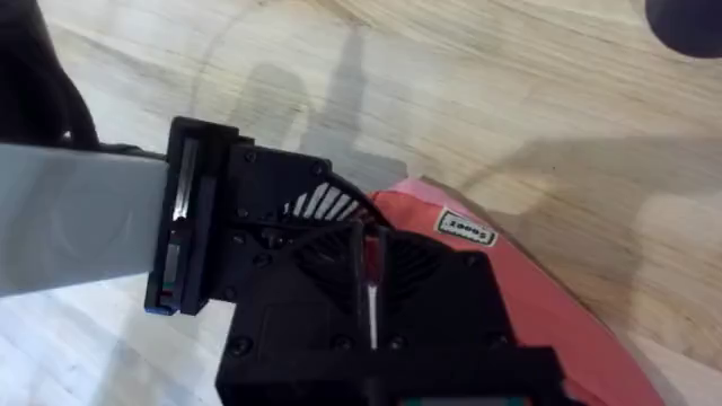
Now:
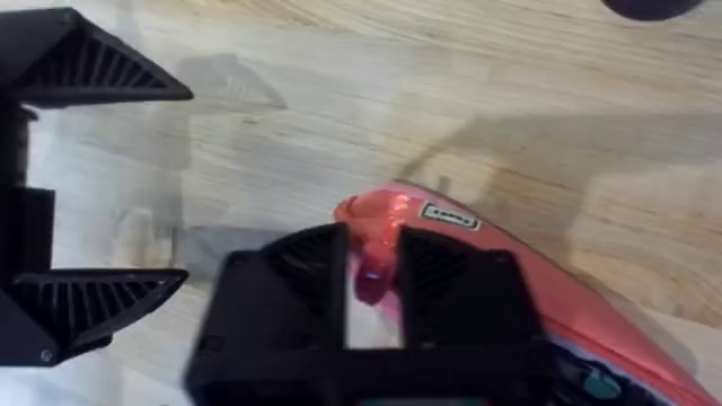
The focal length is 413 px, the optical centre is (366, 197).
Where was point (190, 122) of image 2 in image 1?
[242, 103]
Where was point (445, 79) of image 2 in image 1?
[485, 92]
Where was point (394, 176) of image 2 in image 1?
[420, 176]
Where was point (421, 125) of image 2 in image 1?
[456, 133]
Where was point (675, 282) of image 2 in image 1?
[688, 321]
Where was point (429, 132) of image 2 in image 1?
[463, 141]
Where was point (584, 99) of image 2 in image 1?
[621, 128]
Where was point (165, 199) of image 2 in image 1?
hidden
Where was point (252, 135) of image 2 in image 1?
[297, 123]
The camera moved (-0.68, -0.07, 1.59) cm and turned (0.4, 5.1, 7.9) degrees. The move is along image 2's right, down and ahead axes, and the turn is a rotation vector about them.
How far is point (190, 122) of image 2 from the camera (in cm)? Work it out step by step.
Match in image 1: (242, 103)
Lens distortion: small
Without the rotation = (242, 103) rotated by (-0.4, -5.1, -7.9) degrees = (189, 124)
Disparity in y = 124 - 122 = 2 px, too small to triangulate
Estimated depth: about 34.4 cm
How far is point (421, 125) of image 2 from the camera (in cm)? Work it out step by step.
Match in image 1: (456, 133)
Lens distortion: small
Without the rotation = (456, 133) rotated by (-0.4, -5.1, -7.9) degrees = (409, 128)
Disparity in x = 409 - 421 = -12 px
Pixels from centre = 409 - 366 = 43 px
Depth = (focal length * move right - pixels from centre * move ahead) / disparity = (413 * (-0.68) - 43 * 1.59) / (-12) = (-280.84 - 68.37) / (-12) = -349.21 / (-12) = 29.1 cm
